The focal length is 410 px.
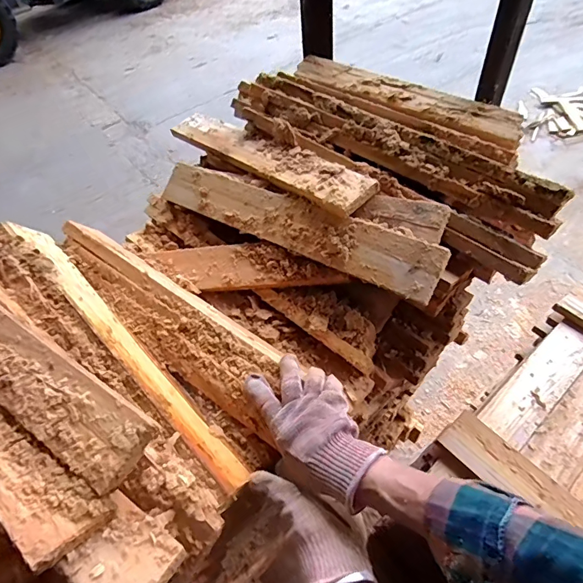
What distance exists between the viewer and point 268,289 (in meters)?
0.63

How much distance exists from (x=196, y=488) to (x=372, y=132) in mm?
537

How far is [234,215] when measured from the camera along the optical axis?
0.66 metres

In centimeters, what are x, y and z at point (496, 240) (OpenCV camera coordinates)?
(26.5, -6.6, 53.3)

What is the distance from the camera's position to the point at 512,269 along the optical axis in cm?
51.5

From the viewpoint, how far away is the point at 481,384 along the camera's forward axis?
6.886 feet

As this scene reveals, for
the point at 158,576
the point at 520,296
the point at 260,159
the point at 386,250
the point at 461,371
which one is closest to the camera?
the point at 158,576

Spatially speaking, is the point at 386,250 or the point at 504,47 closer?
the point at 386,250

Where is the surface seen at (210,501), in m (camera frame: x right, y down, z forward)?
(-0.078, 0.203, 0.399)

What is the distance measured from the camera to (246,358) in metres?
0.52

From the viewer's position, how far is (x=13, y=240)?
56.3 cm

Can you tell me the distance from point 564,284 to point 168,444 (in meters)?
2.73

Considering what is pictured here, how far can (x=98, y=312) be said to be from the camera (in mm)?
539

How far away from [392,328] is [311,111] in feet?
1.25

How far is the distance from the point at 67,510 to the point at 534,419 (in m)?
0.64

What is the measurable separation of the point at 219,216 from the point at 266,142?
15.5 cm

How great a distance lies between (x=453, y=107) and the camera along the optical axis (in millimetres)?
718

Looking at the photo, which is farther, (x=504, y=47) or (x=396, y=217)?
(x=504, y=47)

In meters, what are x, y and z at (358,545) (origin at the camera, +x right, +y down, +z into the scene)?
(0.063, 0.241, 0.391)

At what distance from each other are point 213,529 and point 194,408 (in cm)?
14.7

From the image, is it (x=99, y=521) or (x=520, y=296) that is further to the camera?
(x=520, y=296)

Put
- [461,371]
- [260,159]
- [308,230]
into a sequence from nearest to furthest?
[308,230] → [260,159] → [461,371]

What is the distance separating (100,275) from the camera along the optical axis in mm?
603
